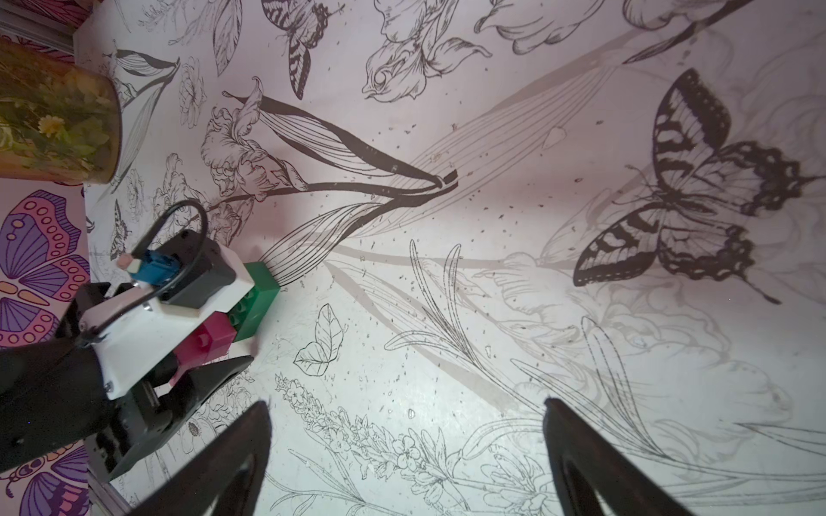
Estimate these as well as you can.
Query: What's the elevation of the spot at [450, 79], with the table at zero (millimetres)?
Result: 0mm.
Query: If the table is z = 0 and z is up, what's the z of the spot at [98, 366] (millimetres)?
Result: 109mm.
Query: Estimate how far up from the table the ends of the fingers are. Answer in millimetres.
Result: 82mm.
